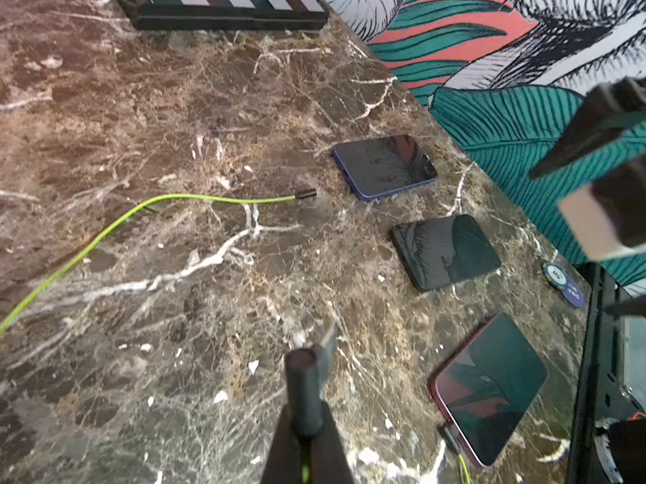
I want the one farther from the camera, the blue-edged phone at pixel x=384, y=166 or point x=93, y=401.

The blue-edged phone at pixel x=384, y=166 is the more distant one.

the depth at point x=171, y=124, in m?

Its depth is about 0.307 m.

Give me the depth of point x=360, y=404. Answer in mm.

The camera is 277 mm from point x=360, y=404.

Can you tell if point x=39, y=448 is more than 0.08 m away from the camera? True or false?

True.

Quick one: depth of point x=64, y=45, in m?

Close to 0.287 m.

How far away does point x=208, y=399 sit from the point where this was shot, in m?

0.226 m, roughly.

